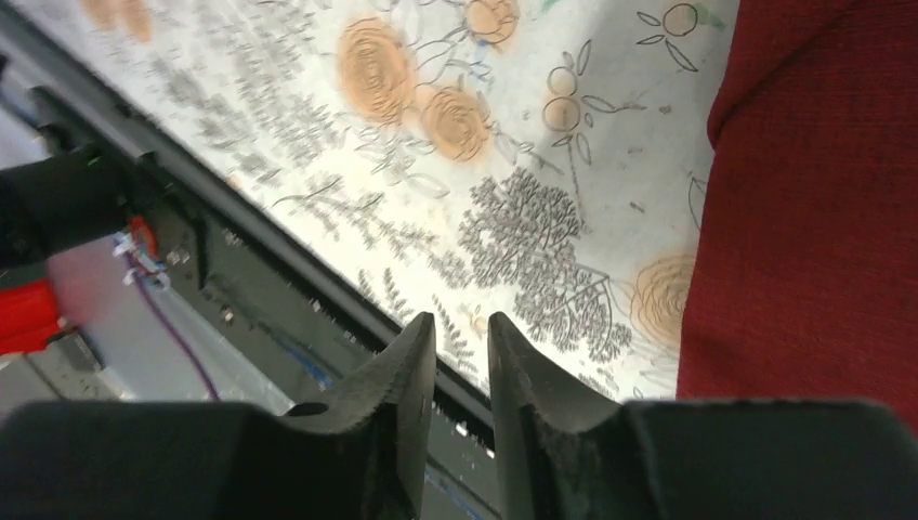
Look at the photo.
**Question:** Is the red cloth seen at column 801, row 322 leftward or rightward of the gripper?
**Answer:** right

